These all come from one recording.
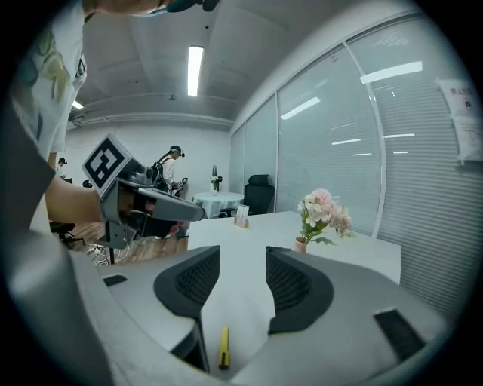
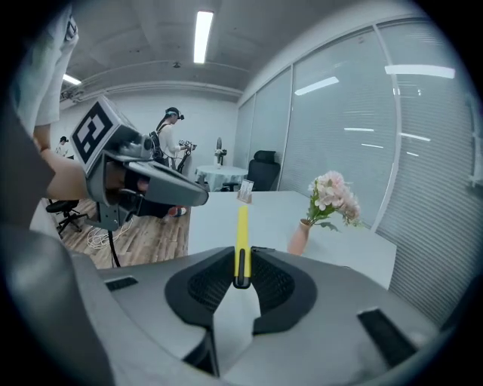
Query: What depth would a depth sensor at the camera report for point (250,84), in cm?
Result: 214.8
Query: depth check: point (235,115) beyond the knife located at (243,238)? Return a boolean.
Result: True
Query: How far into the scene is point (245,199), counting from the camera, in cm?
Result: 77.2
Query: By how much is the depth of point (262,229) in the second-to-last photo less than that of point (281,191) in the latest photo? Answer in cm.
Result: 39.6
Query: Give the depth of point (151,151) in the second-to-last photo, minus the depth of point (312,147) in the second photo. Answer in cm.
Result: 184.3
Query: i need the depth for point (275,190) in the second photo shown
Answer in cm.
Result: 154.5
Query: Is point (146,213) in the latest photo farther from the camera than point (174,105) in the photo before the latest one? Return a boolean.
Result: False
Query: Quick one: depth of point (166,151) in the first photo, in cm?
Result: 295.8
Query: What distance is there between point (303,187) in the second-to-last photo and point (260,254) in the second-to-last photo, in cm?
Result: 87.8
